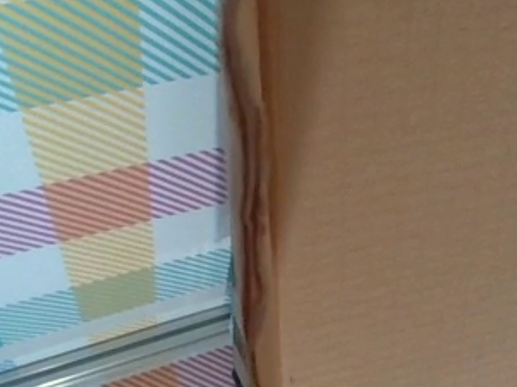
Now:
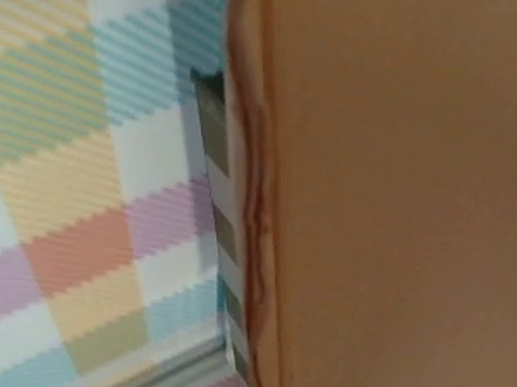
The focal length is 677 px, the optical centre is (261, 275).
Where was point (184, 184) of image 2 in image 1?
[210, 152]
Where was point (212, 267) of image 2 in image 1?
[226, 237]
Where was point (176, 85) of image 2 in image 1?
[214, 53]
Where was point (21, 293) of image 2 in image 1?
[36, 233]
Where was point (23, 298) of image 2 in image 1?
[37, 238]
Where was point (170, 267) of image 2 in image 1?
[187, 230]
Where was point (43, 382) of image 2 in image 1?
[47, 322]
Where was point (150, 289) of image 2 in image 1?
[163, 249]
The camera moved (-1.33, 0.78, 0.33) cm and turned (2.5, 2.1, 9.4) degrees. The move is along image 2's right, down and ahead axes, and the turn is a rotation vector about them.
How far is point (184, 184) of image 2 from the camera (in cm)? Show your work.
In image 1: (210, 152)
Lens distortion: small
With the camera's turn undone = (210, 152) rotated by (-2.5, -2.1, -9.4) degrees = (169, 194)
Shift in x = 169 − 184 = -15 px
Pixels from centre = 169 − 261 = -92 px
Depth = (focal length × move right − pixels from centre × move ahead) ÷ shift = (677 × (-1.33) − (-92) × 0.33) ÷ (-15) = (-900.41 − (-30.36)) ÷ (-15) = -870.05 ÷ (-15) = 58.0 cm
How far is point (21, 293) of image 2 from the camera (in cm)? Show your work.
In image 1: (36, 233)
Lens distortion: small
With the camera's turn undone = (36, 233) rotated by (-2.5, -2.1, -9.4) degrees = (7, 302)
Shift in x = 7 − 21 = -14 px
Pixels from centre = 7 − 261 = -254 px
Depth = (focal length × move right − pixels from centre × move ahead) ÷ shift = (677 × (-1.33) − (-254) × 0.33) ÷ (-14) = (-900.41 − (-83.82)) ÷ (-14) = -816.59 ÷ (-14) = 58.3 cm
